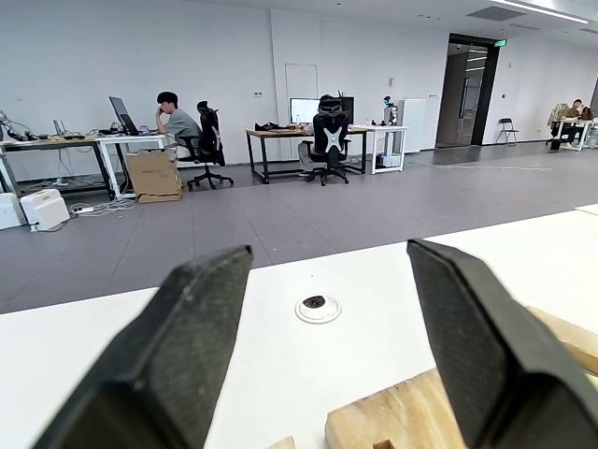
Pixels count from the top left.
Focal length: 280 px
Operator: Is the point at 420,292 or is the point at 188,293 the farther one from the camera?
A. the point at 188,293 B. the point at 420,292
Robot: B. the point at 420,292
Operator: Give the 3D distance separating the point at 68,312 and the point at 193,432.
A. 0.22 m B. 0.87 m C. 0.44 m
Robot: C. 0.44 m
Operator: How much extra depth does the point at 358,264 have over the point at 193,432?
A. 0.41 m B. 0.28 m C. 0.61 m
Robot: A. 0.41 m
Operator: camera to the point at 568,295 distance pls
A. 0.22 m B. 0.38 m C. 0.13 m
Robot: B. 0.38 m
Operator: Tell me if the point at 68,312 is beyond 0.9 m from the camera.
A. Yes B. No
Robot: B. No
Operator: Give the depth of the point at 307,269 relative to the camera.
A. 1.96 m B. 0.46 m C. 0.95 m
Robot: B. 0.46 m
